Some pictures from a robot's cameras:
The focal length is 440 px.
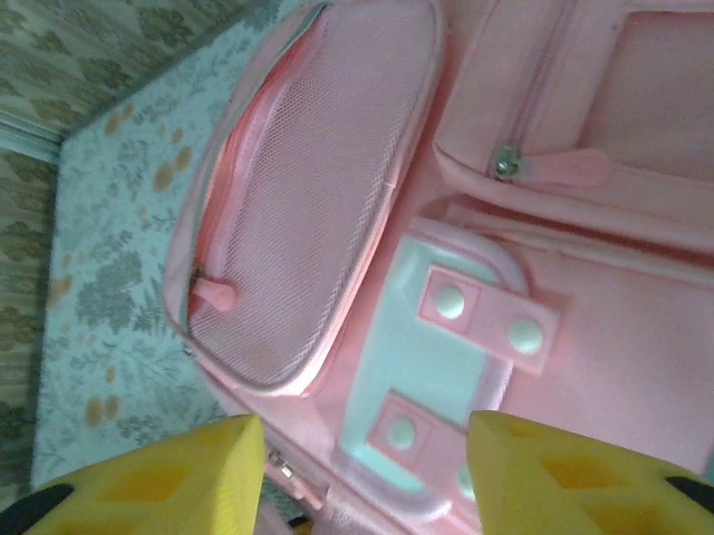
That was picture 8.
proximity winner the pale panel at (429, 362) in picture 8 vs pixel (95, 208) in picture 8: The pale panel at (429, 362) in picture 8.
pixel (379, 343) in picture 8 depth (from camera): 20 cm.
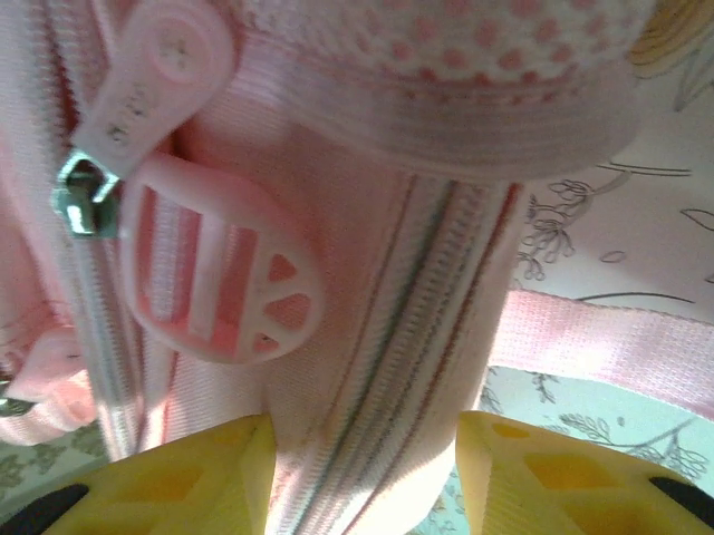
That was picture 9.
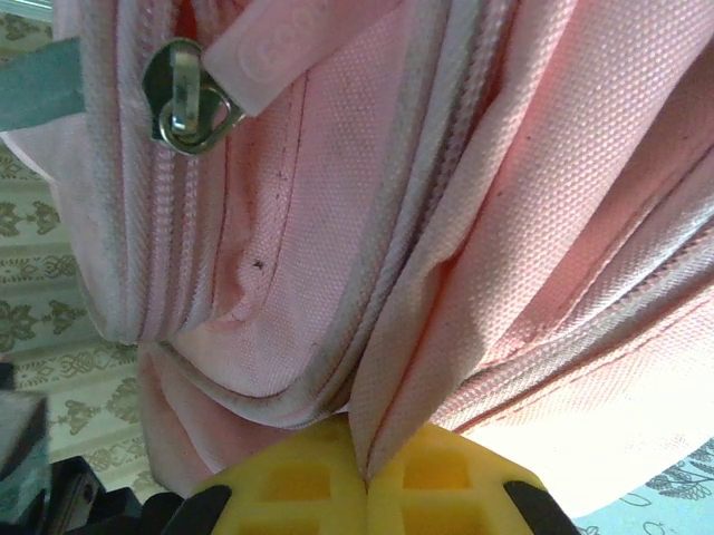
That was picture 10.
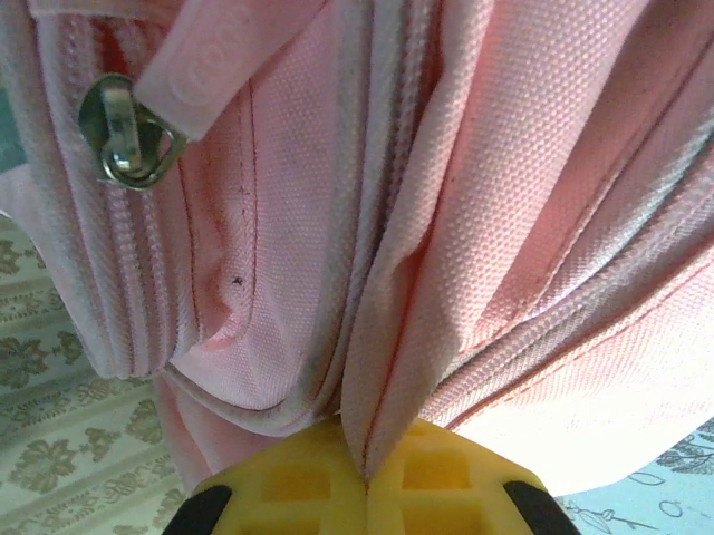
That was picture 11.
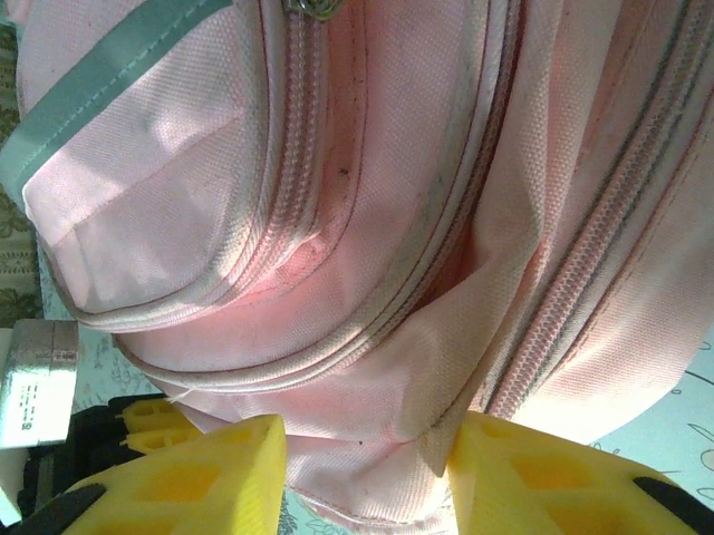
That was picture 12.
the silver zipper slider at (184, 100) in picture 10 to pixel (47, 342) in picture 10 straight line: 68 cm.
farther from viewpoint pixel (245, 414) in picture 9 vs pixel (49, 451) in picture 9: Pixel (49, 451) in picture 9.
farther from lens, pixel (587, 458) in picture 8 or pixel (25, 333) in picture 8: Pixel (25, 333) in picture 8.
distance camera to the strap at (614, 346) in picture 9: 13 cm.
